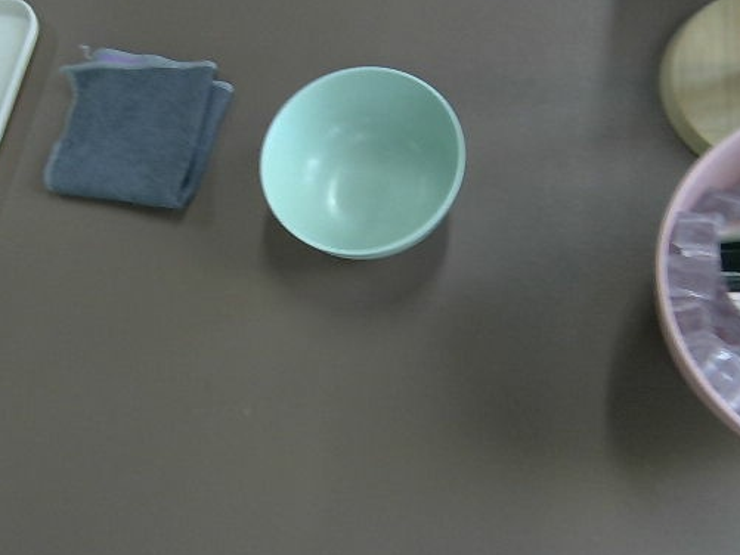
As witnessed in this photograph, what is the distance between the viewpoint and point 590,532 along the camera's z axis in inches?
16.08

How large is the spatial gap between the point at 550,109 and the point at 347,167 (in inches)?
5.90

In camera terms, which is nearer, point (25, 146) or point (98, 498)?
point (98, 498)

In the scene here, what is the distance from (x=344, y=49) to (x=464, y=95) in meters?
0.103

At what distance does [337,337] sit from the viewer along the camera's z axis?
1.525 ft

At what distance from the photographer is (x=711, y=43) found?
0.471 m

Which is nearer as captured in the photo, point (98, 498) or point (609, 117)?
point (98, 498)

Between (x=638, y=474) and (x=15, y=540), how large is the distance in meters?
0.408

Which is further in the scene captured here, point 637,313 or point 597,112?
point 597,112

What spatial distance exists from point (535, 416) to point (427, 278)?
0.115m

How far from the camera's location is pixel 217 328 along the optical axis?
0.478 m

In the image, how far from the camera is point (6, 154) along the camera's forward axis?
1.803ft

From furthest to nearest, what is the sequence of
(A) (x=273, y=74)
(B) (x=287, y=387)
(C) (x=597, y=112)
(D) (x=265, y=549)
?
(A) (x=273, y=74) > (C) (x=597, y=112) > (B) (x=287, y=387) > (D) (x=265, y=549)

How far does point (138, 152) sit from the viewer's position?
1.705 feet

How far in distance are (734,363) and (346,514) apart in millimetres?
240

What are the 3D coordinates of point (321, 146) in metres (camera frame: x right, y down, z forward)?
(-0.034, -0.092, 0.482)

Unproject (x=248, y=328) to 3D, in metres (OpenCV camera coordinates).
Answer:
(-0.085, 0.036, 0.475)

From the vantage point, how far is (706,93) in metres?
0.461

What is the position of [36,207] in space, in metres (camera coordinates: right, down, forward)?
(-0.263, -0.055, 0.530)

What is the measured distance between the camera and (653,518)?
0.406m

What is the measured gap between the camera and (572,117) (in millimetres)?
490

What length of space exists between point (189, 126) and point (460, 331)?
0.861 ft

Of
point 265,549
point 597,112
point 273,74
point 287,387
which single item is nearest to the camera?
point 265,549
